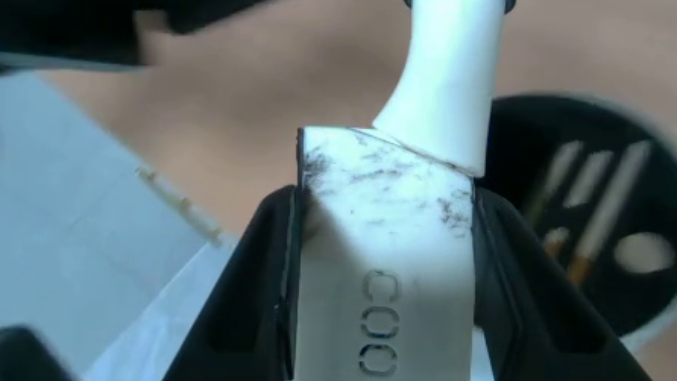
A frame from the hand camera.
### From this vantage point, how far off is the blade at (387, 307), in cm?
12.3 centimetres

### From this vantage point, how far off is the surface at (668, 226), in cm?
21.7 centimetres

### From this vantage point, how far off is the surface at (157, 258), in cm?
132.7 centimetres

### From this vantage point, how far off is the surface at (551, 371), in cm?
7.6 centimetres

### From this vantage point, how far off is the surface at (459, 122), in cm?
12.7 centimetres

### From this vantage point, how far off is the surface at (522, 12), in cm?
58.9 centimetres

